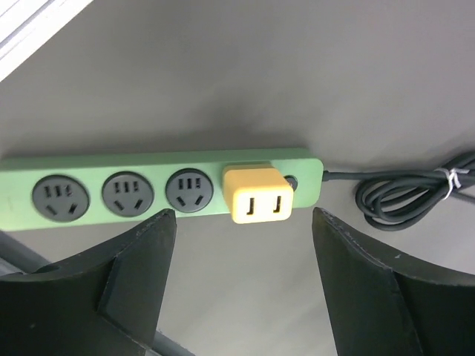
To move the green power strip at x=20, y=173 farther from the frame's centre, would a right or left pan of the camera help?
Right.
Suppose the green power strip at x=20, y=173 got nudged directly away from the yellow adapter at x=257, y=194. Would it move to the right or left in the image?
Left.
